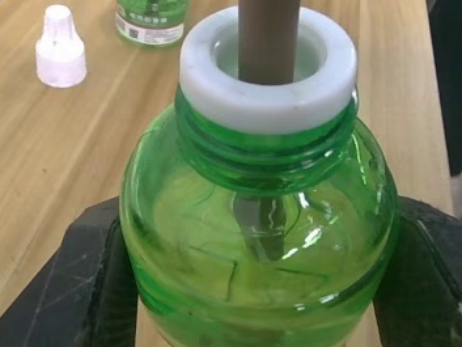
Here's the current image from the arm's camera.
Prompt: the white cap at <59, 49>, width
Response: My estimate is 2.3 cm.

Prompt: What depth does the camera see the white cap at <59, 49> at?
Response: It's 25.3 cm away.

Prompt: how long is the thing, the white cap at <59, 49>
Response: Around 4.0 cm long.

